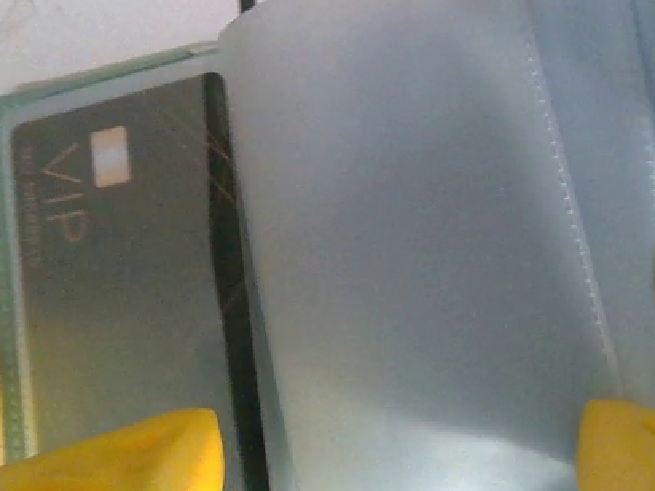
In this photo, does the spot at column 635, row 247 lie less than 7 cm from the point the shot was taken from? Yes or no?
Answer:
No.
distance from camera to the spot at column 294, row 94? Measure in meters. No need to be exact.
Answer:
Approximately 0.10 m.
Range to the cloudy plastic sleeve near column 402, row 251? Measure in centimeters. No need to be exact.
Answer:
Approximately 9 cm.
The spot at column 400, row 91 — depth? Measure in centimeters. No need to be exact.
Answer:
Approximately 9 cm.
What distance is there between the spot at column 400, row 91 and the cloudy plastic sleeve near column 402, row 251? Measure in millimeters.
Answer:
Approximately 24 mm.
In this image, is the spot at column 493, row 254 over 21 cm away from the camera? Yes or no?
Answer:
No.
